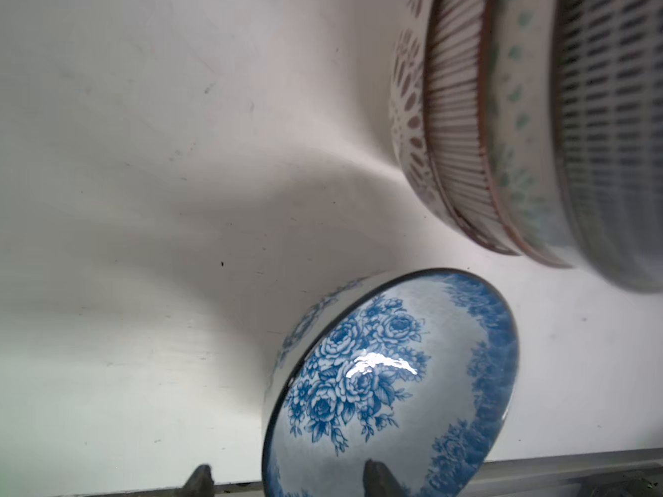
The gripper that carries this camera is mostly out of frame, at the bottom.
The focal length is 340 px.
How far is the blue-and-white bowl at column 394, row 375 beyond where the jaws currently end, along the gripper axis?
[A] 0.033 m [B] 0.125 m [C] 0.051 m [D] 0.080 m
[D]
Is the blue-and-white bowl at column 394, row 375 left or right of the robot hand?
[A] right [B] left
[A]
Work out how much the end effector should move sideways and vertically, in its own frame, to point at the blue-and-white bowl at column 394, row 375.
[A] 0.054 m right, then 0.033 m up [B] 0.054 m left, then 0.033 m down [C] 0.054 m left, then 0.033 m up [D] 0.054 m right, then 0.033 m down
[D]
